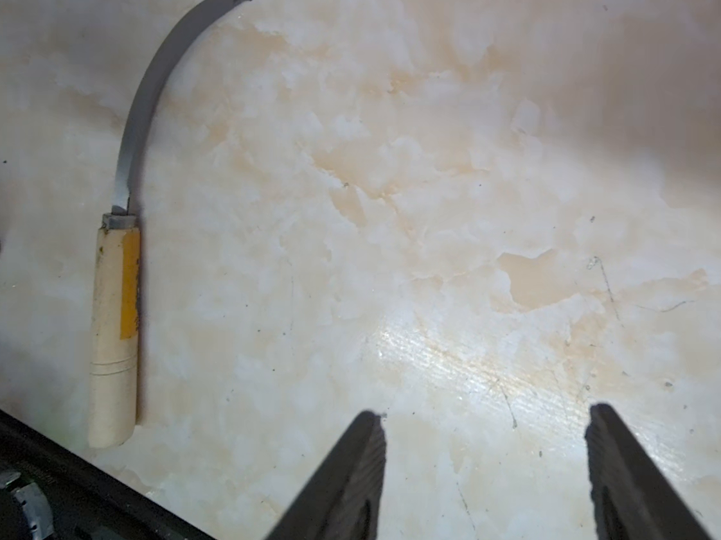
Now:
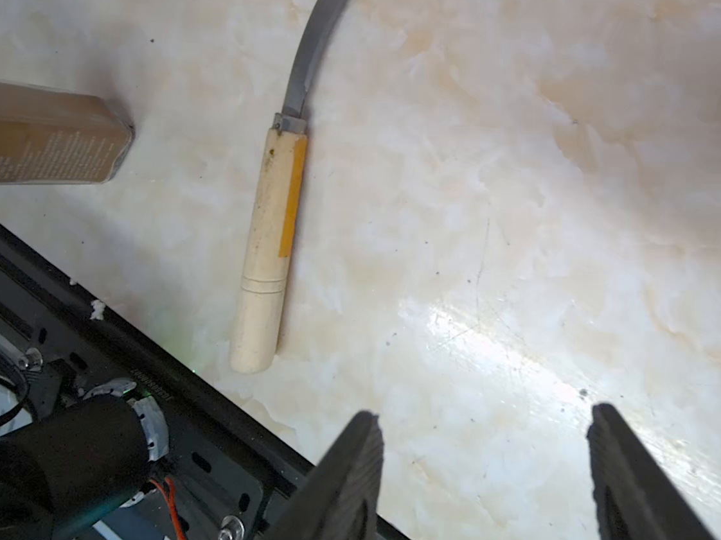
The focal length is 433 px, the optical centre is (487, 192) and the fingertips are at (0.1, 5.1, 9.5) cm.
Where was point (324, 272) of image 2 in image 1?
[170, 345]
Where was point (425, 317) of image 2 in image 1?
[255, 371]
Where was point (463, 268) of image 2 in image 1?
[278, 323]
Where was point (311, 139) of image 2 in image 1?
[143, 229]
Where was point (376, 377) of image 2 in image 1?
[223, 431]
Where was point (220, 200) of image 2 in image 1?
[78, 294]
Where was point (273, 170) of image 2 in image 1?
[104, 265]
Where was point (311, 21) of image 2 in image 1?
[127, 128]
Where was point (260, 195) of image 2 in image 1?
[96, 289]
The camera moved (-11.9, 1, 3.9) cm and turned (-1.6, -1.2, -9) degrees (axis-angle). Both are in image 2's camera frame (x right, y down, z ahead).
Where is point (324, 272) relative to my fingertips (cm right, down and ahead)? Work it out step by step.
Same point in image 1: (170, 345)
Lens distortion: small
With the camera's turn undone = (170, 345) rotated by (1.6, 1.2, 9) degrees = (168, 280)
Shift in x = 168 - 324 = -156 px
Pixels from centre = 168 - 487 = -319 px
Depth = (focal length * move right - pixels from centre * move ahead) / shift = (433 * (-11.9) - (-319) * 3.9) / (-156) = (-5152.7 - (-1244.1)) / (-156) = -3908.6 / (-156) = 25.1 cm
Right of the camera ≈ -9.4 cm
Down from the camera ≈ 4.4 cm
Offset = (right, down, depth) - fingertips = (-9.4, 4.4, 25.1) - (0.1, 5.1, 9.5) = (-9.5, -0.7, 15.6) cm
Would closing now pinch that exact spot? no
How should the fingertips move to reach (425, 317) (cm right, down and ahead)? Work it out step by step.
Same point in image 1: (255, 371)
Lens distortion: small
With the camera's turn undone = (255, 371) rotated by (1.6, 1.2, 9) degrees = (245, 318)
Shift in x = 245 - 425 = -180 px
Pixels from centre = 245 - 487 = -242 px
Depth = (focal length * move right - pixels from centre * move ahead) / shift = (433 * (-11.9) - (-242) * 3.9) / (-180) = (-5152.7 - (-943.8)) / (-180) = -4208.9 / (-180) = 23.4 cm
Right of the camera ≈ -3.3 cm
Down from the camera ≈ 6.3 cm
Offset = (right, down, depth) - fingertips = (-3.3, 6.3, 23.4) - (0.1, 5.1, 9.5) = (-3.4, 1.2, 13.9) cm
Would closing now pinch that exact spot? no
